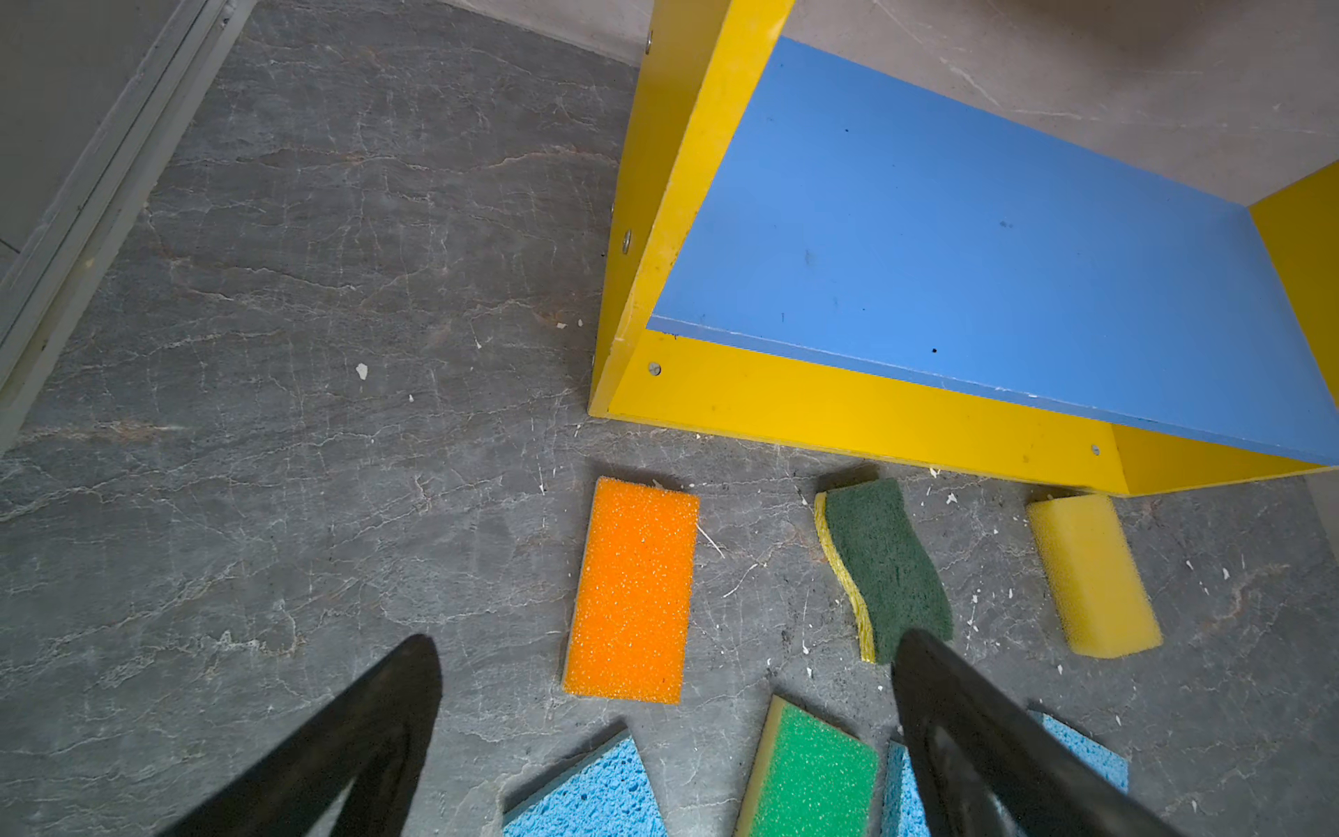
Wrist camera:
Comparing the yellow sponge at (x=1109, y=620) with the small blue sponge at (x=597, y=800), the nearer to the camera is the small blue sponge.
The width across the yellow sponge at (x=1109, y=620) works out to 2.7in.
The real-world width of the orange sponge at (x=630, y=620) is close to 2.7in.
